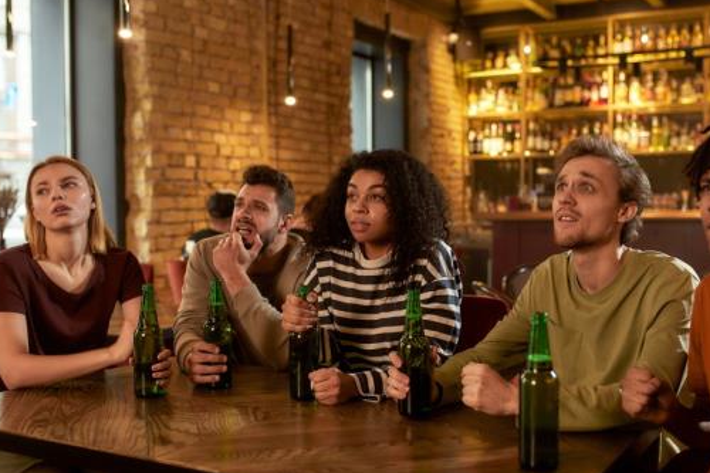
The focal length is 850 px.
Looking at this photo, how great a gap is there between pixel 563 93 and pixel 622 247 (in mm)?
6324

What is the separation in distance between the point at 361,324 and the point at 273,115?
399cm

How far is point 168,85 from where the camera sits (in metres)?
5.05

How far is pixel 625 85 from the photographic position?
24.9 feet

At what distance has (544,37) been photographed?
821cm

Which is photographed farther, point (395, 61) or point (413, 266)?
point (395, 61)

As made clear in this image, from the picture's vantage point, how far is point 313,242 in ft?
7.57

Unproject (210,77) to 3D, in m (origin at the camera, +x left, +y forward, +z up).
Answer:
(0.91, 5.38, 1.00)

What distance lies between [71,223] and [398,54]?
19.5 feet

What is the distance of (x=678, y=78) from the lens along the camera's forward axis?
7.64 meters

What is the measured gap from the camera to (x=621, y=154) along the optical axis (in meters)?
1.89

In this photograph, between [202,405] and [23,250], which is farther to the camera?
[23,250]

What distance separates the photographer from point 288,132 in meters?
6.07

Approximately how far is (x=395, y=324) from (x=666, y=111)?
20.3 feet

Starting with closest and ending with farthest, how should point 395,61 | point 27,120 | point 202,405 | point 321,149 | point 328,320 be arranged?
point 202,405 → point 328,320 → point 27,120 → point 321,149 → point 395,61

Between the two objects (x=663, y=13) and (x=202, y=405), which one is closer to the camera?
(x=202, y=405)

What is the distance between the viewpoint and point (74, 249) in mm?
2303

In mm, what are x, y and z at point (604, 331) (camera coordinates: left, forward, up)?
(-510, 1723, -195)

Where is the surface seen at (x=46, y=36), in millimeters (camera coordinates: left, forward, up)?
(1774, 4922, 1151)

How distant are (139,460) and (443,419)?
581 millimetres

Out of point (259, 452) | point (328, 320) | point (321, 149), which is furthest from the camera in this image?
point (321, 149)

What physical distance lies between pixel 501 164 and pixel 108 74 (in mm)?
4643

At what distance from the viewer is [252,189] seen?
2.64 m
